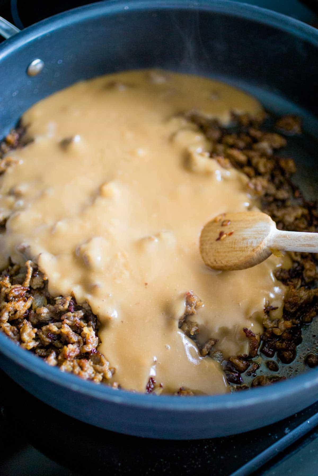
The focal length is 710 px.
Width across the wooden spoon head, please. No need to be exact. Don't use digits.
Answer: six centimetres
